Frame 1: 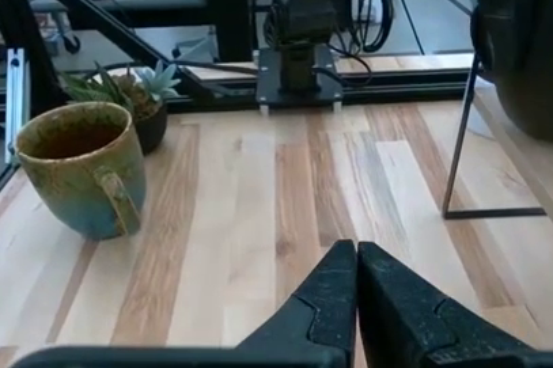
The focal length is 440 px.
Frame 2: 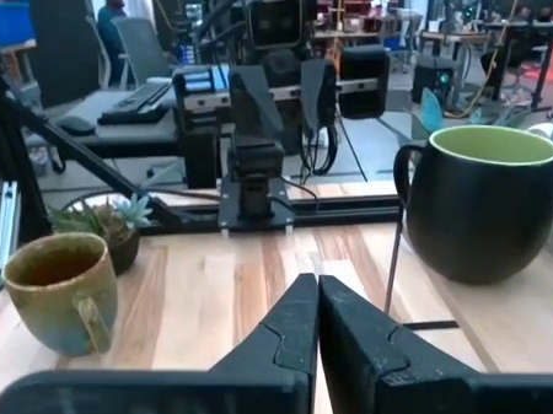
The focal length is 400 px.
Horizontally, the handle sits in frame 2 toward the left.
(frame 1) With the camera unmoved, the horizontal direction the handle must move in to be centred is right.
